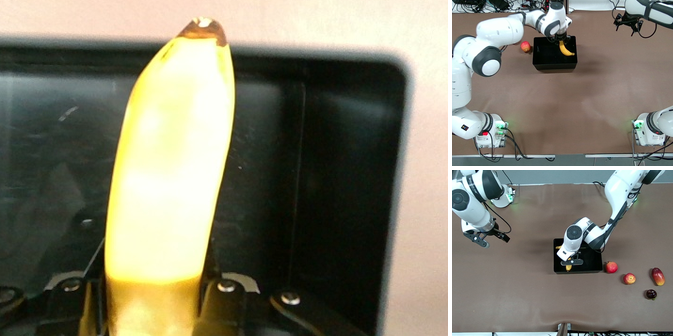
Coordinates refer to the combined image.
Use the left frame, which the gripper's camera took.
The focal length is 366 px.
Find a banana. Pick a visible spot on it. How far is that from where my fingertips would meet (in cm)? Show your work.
Where the fingertips would meet: at (157, 270), depth ≈ 16.4 cm
Banana: at (168, 185), depth ≈ 10.9 cm
Ahead = object depth - fingertip depth = 10.9 - 16.4 = -5.5 cm
Right of the fingertips ≈ 0.7 cm
Down from the fingertips ≈ -4.7 cm
Total distance = sqrt(ahead^2 + right^2 + down^2) = sqrt((-5.5)^2 + 0.7^2 + (-4.7)^2) = 7.3 cm
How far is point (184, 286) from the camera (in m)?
0.115
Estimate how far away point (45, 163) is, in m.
0.253
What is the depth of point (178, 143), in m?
0.107
